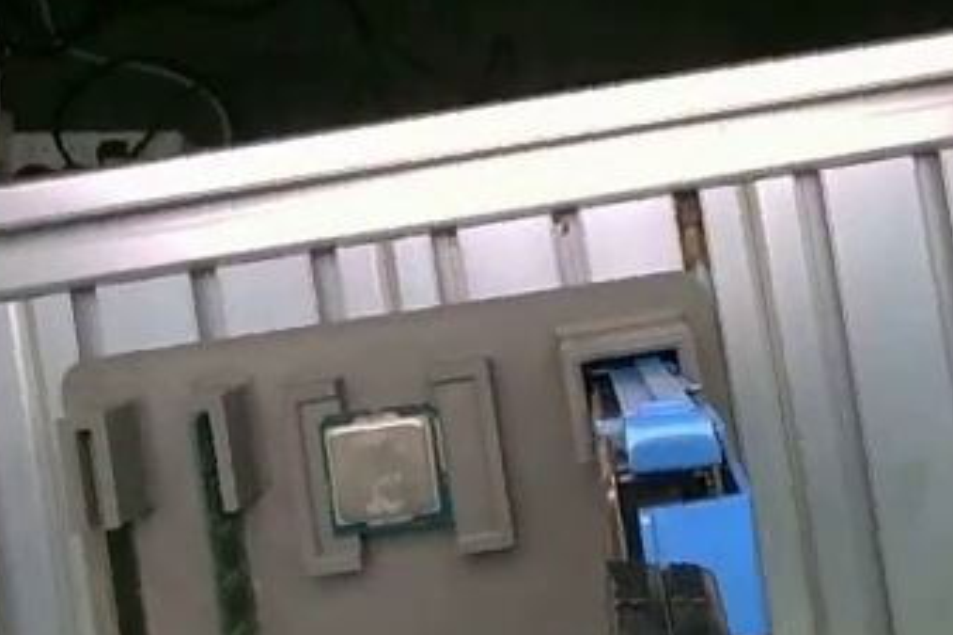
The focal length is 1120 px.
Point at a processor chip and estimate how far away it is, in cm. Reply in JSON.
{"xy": [382, 458], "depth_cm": 34.0}
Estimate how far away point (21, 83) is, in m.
1.203
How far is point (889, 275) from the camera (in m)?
0.363
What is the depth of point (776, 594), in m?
0.359
